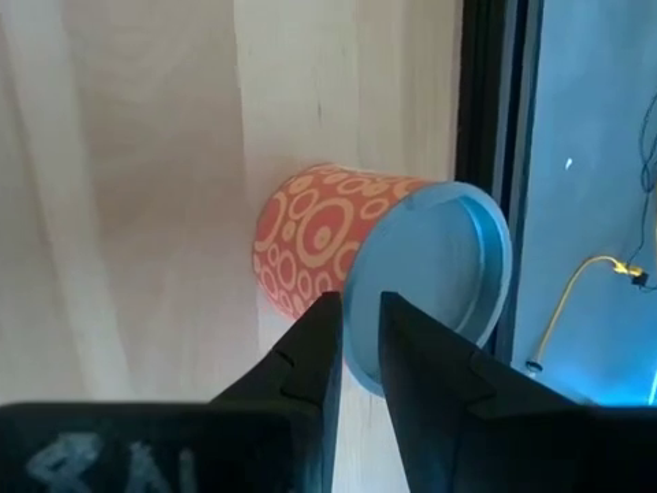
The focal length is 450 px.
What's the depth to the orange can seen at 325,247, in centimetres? Maybe 12.1 cm.
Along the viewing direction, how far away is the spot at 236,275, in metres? I'd estimate 0.152 m.
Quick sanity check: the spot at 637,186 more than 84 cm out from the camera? yes
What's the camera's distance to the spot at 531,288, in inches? It's 71.4 in away.
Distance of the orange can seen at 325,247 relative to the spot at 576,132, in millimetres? It comes to 1922 mm.
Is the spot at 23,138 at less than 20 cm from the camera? yes
